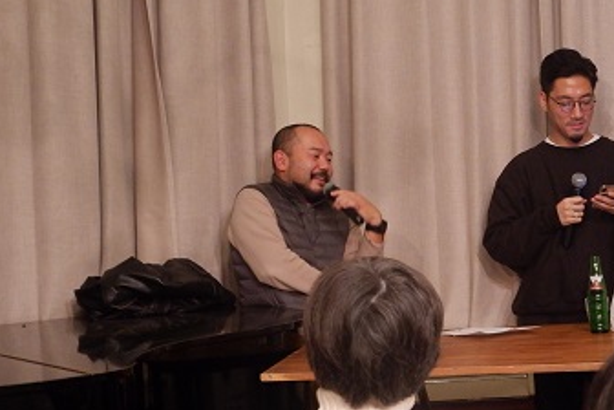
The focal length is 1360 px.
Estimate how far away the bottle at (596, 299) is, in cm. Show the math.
Opposite edges: (594, 255), (599, 333)
Physical size ≈ 24.0 cm
Size in the image = sqrt((599 - 594)^2 + (333 - 255)^2) = 78 px
Distance from the camera = focal length * physical size / size in the image = 1360 * 24.0 / 78 = 418.5 cm
